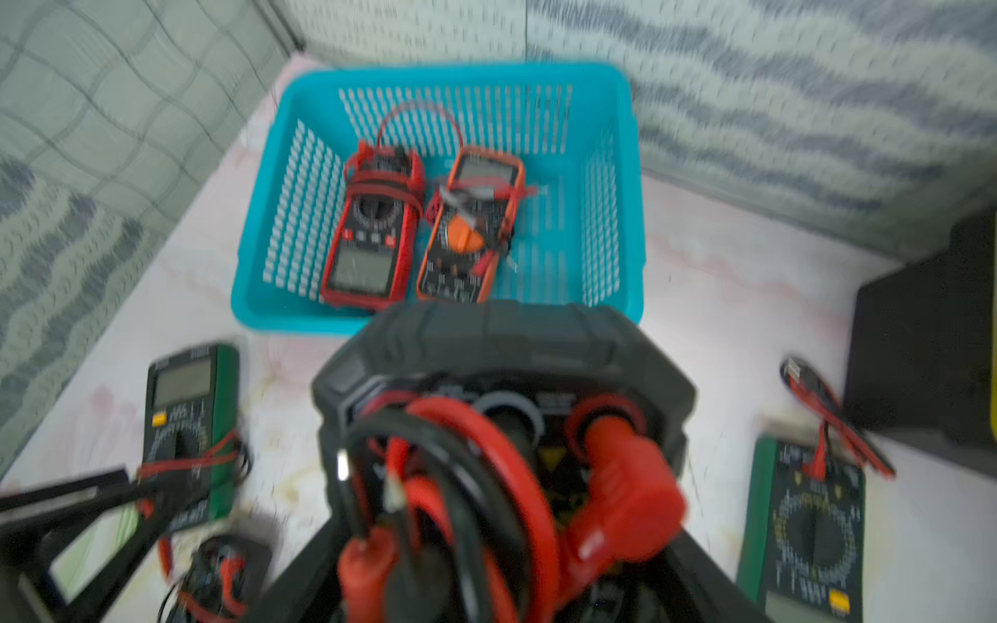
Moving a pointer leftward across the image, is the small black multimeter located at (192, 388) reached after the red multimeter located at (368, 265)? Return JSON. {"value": "yes"}
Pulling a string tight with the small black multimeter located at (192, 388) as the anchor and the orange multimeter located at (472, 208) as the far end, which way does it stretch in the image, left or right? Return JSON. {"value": "right"}
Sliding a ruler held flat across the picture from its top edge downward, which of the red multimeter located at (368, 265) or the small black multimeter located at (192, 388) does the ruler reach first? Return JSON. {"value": "the red multimeter"}
